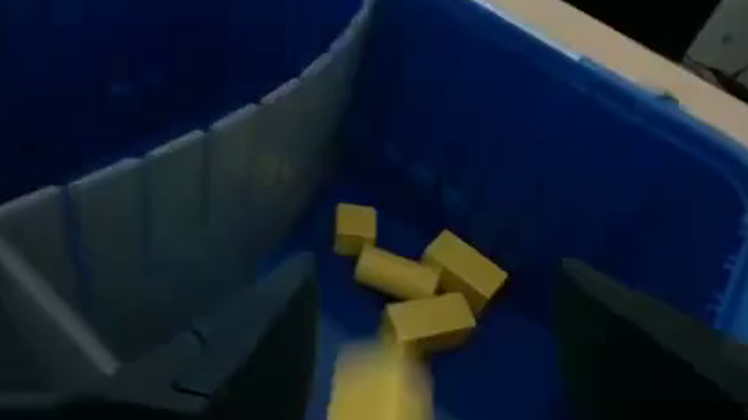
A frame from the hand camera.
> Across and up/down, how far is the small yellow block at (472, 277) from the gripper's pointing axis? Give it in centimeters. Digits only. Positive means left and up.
(-6, -16)
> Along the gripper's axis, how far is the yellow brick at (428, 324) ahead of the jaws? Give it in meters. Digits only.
0.23
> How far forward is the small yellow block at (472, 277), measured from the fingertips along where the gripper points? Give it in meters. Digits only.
0.27
